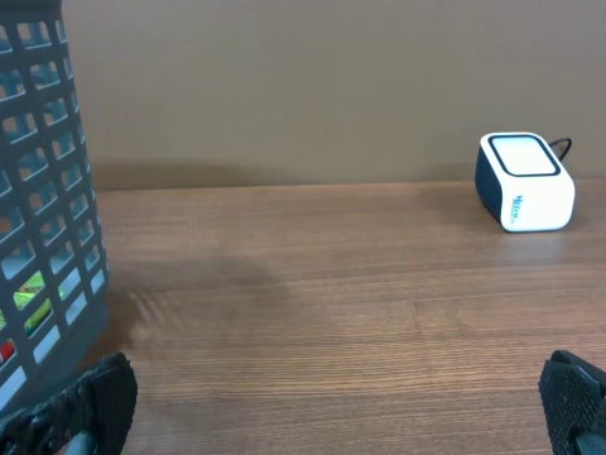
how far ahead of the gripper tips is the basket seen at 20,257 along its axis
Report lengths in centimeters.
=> 14.5 centimeters.
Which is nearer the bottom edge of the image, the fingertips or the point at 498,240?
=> The fingertips.
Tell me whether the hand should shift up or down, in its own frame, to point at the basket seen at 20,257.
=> Down.
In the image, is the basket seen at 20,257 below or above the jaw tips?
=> Above.
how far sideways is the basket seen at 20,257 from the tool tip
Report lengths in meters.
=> 0.196 meters to the left.
